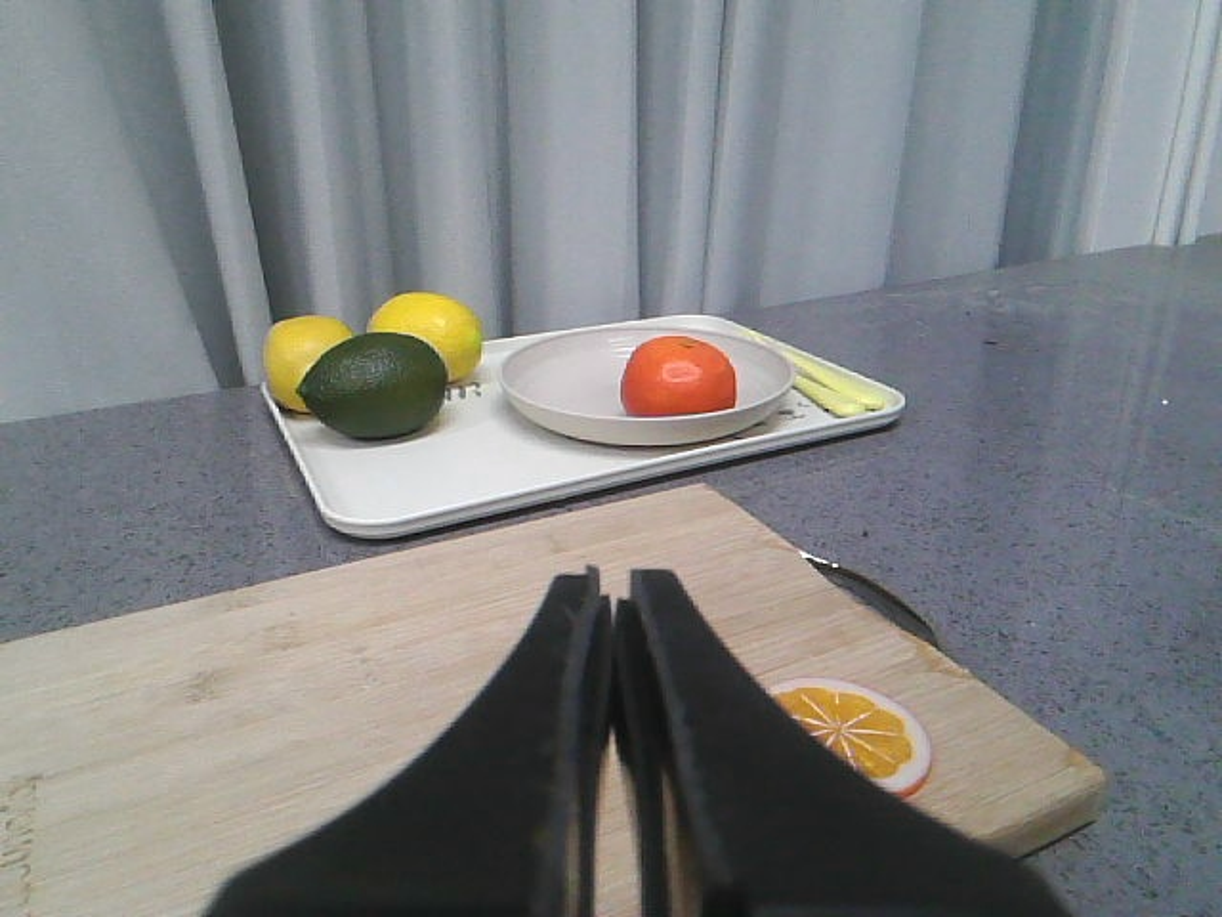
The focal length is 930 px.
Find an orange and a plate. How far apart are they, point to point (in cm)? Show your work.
Orange: at (676, 373), depth: about 54.8 cm
Plate: at (562, 381), depth: about 68.8 cm
Offset across the image: about 7.5 cm
Depth offset = 68.8 - 54.8 = 14.0 cm
Straight-line distance = sqrt(offset across the image^2 + depth offset^2) = sqrt(7.5^2 + 14.0^2) = 15.9 cm
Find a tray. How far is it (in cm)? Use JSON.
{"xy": [482, 463], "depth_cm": 55.2}
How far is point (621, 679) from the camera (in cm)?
11.4
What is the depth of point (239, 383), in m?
0.704
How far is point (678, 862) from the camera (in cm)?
7.3
